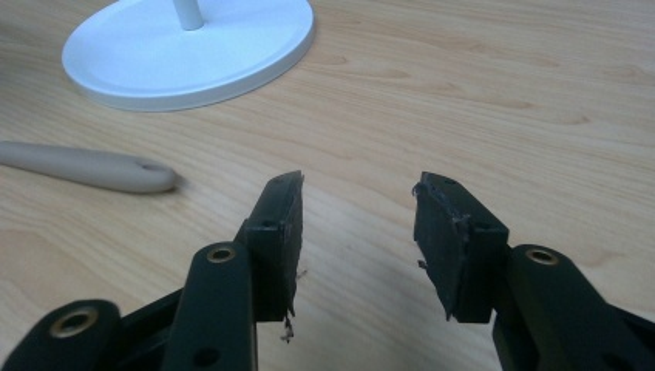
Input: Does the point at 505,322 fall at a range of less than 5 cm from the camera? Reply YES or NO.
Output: NO.
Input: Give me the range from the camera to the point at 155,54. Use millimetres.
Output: 265 mm.
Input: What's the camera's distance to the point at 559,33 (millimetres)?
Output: 277 mm.
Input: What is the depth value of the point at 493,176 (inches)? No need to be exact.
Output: 7 in.
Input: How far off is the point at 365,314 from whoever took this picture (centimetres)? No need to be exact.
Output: 14 cm.
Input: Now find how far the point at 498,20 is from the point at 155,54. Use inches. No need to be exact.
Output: 12 in.
